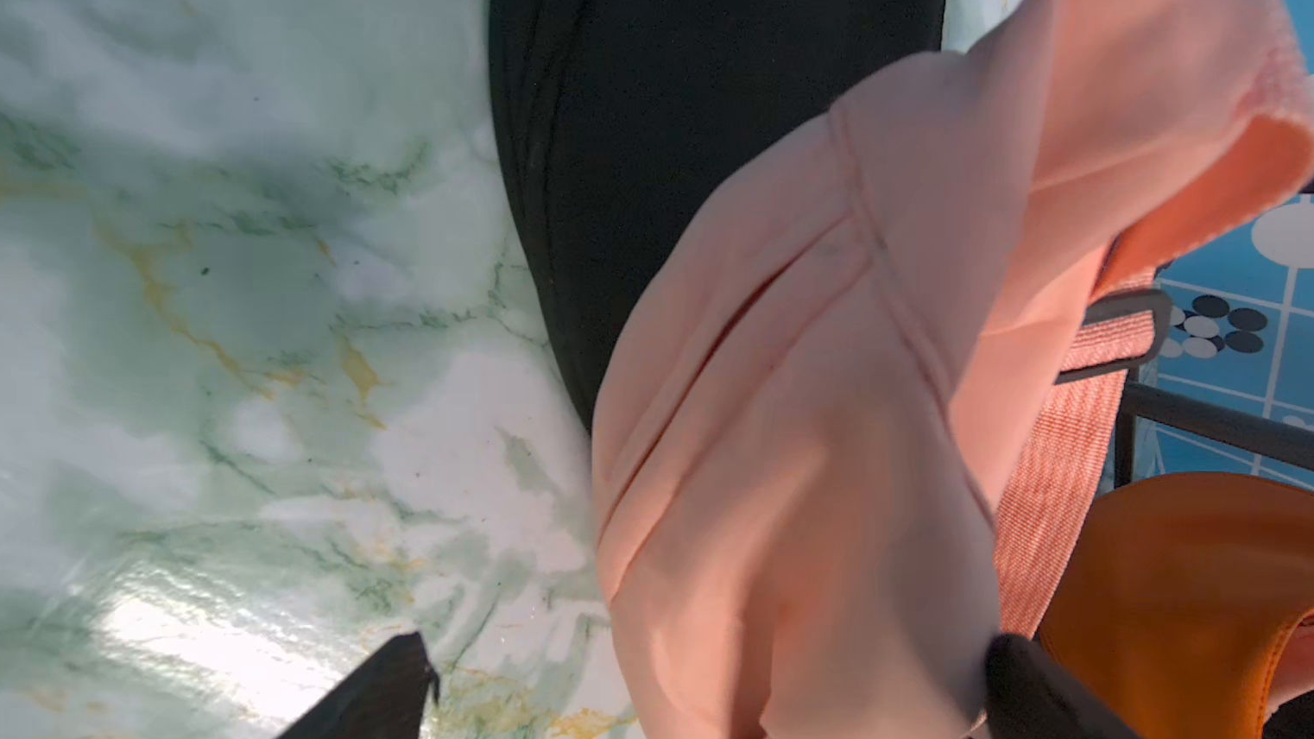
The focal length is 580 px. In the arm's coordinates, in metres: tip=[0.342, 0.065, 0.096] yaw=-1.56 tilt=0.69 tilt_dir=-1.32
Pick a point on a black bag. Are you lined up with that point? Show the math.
Black bag: at (701, 77)
Spot straight below the gripper: (505, 464)
Error right in the picture ≈ 0.062 m
Error up in the picture ≈ 0.092 m
Picture right, in the arm's axes = (cos(yaw), sin(yaw)) = (cos(-1.56), sin(-1.56)) = (0.011, -1.000)
Picture up, in the arm's axes = (-sin(yaw), cos(yaw)) = (1.000, 0.011)
Move = error right · picture right + error up · picture up = 0.062 · (0.011, -1.000) + 0.092 · (1.000, 0.011) = (0.093, -0.061) m
Goal = tip + move = (0.342, 0.065) + (0.093, -0.061) = (0.435, 0.004) m
Distance to move = √(0.093² + (-0.061)²) = 0.111 m
Lined up (within 0.02 m)? 0.111 ≥ 0.02, so no
